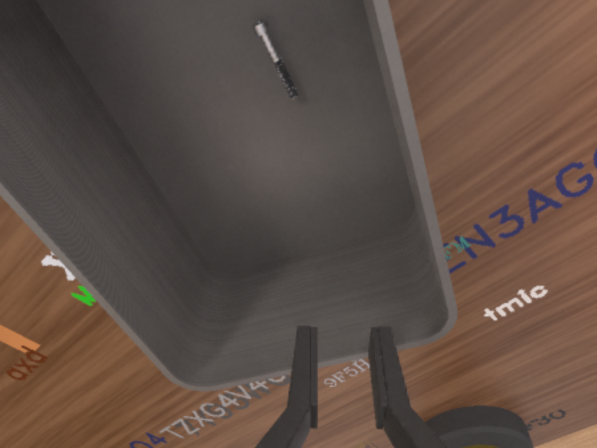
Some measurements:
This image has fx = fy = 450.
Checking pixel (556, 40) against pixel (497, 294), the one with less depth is pixel (556, 40).
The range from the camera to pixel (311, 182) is 22.4 cm.
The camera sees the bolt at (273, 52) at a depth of 18.5 cm.
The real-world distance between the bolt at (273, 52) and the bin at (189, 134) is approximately 5.5 cm.
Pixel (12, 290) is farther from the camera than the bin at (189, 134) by 6.4 cm.
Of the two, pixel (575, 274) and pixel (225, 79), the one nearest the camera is pixel (225, 79).
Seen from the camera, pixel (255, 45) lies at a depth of 18.9 cm.
